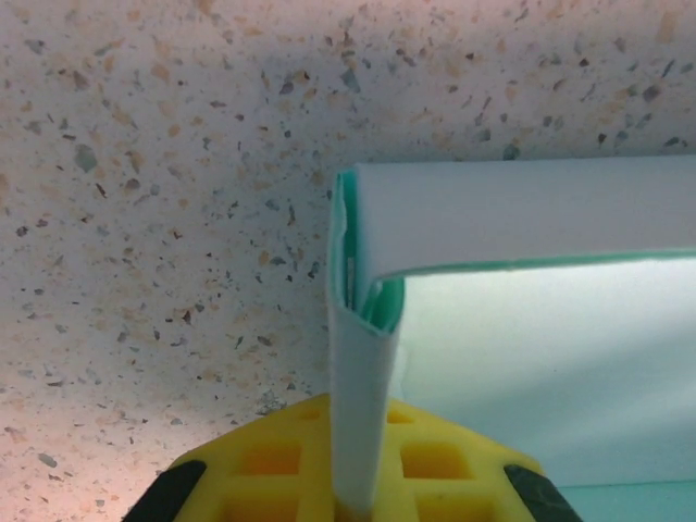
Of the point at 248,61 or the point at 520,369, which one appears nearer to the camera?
the point at 248,61

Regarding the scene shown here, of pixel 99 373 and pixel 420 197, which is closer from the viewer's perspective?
pixel 420 197

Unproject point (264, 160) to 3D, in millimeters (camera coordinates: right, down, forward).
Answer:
(-17, -20, 85)

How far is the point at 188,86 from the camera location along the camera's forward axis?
7.9cm

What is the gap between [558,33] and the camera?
7.8 cm

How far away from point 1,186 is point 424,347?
9.6 cm

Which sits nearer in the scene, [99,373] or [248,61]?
[248,61]

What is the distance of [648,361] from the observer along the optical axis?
0.341 ft

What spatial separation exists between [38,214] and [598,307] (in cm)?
12.3

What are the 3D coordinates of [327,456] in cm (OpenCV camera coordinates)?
(-0.3, 3.0, 6.4)

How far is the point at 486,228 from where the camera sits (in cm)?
5.6

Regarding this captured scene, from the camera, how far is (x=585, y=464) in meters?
0.123

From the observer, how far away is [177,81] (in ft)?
0.258

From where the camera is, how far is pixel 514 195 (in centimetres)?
6.6

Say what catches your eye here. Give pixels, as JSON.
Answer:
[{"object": "paper box", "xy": [362, 370]}]

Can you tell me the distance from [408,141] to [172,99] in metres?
0.046

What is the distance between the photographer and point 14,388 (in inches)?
4.10

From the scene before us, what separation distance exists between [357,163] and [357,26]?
24 millimetres
